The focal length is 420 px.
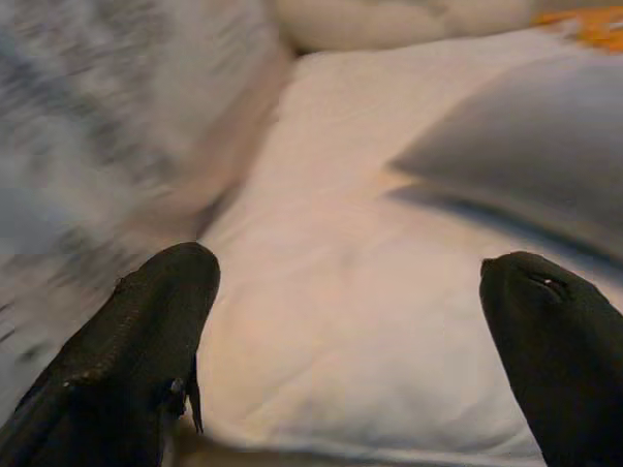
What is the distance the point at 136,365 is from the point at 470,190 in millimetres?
413

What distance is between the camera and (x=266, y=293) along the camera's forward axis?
40.9 cm

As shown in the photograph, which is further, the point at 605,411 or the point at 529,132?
the point at 529,132

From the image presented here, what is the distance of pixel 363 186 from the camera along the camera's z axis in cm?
56.4

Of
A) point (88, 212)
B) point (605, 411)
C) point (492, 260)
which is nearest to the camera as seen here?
point (605, 411)

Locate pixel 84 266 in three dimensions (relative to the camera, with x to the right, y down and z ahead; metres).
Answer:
(-0.173, 0.025, 0.322)

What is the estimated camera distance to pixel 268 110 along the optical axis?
86.6 cm

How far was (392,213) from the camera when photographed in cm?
49.9

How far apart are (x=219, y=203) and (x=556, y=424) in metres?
0.53

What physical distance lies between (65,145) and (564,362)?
36.1 centimetres

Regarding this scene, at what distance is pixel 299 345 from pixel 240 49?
69.5cm

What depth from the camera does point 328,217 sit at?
510 mm

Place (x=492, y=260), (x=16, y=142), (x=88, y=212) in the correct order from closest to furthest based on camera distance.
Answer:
(x=492, y=260) < (x=16, y=142) < (x=88, y=212)

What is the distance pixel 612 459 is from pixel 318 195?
50.4cm

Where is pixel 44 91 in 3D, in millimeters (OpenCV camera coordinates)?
(-202, -107, 322)

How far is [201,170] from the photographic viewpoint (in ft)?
1.84

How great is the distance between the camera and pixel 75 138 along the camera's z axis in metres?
0.34

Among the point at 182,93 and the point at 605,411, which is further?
the point at 182,93

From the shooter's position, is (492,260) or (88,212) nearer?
(492,260)

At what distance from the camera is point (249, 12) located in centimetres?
96.3

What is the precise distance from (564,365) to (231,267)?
1.309ft

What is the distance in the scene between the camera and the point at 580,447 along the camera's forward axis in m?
0.07

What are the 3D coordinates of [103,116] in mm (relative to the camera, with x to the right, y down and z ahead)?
(-190, -107, 388)
